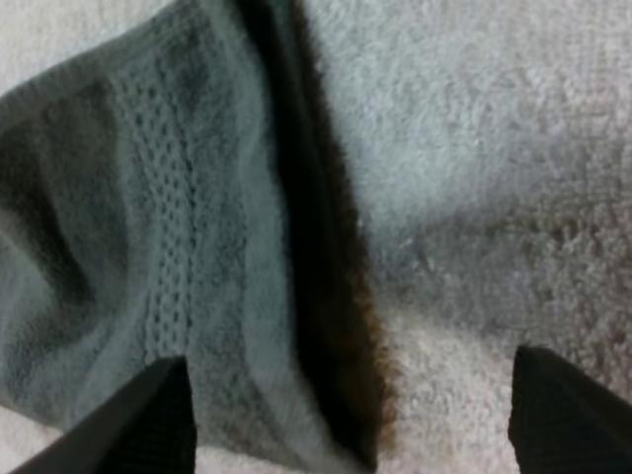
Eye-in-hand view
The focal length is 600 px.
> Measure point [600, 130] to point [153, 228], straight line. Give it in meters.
~0.13 meters
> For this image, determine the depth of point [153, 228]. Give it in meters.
Approximately 0.20 meters.
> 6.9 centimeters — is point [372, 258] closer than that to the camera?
no
